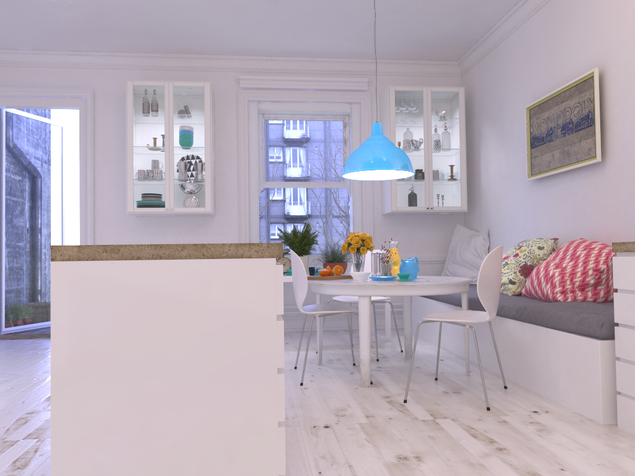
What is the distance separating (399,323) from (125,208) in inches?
124

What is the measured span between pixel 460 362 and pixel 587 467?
2005 millimetres

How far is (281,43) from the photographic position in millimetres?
5517

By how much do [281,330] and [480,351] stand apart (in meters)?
2.67

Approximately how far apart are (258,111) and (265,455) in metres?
4.83

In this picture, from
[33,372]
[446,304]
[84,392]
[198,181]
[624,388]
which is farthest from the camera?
[198,181]

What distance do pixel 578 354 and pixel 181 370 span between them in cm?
204

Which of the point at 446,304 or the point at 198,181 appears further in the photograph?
the point at 198,181

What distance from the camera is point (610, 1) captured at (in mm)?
3600

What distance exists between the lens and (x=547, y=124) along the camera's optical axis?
426 centimetres

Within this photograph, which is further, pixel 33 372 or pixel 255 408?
pixel 33 372

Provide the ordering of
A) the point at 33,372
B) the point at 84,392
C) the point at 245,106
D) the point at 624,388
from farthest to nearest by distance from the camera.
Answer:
the point at 245,106
the point at 33,372
the point at 624,388
the point at 84,392

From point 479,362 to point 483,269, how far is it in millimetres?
479

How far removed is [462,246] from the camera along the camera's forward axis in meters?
5.75

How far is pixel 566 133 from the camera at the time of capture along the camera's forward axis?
13.2 feet

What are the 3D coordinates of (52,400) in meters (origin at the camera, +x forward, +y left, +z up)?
(1.54, 0.74, -0.45)

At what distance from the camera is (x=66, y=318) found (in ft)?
5.07

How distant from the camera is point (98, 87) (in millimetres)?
5726

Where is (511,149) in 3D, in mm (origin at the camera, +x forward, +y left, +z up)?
(4995, -1766, 808)

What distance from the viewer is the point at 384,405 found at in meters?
2.92

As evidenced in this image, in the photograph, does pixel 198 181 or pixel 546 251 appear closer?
pixel 546 251

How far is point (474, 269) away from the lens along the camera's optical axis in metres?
5.55

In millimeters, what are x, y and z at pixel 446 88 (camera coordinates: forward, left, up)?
(5742, -1350, 1564)
